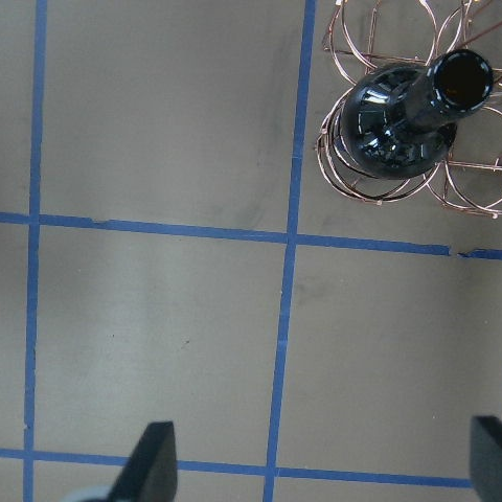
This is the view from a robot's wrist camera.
Q1. gripper has to go left to reach the bottle @ [398, 117]? Write 1 for yes and 0 for no.
A1. 0

Q2. Measured only along the gripper's pointing direction, how far away from the fingertips is the bottle @ [398, 117], in cm?
A2. Roughly 11.4 centimeters

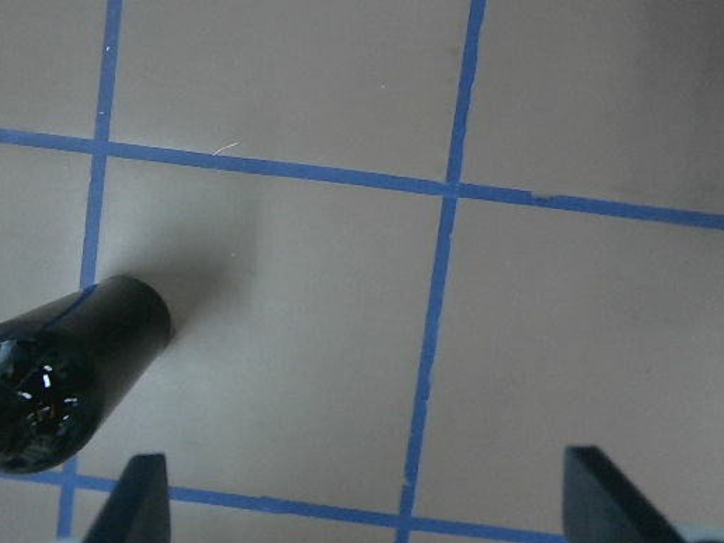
Q3. gripper has to go left to reach the bottle? Write 1 for yes and 0 for no.
A3. 1

Q4. Measured only along the gripper's pointing direction, how far away from the fingertips is the bottle, in cm?
A4. Roughly 12.7 centimeters

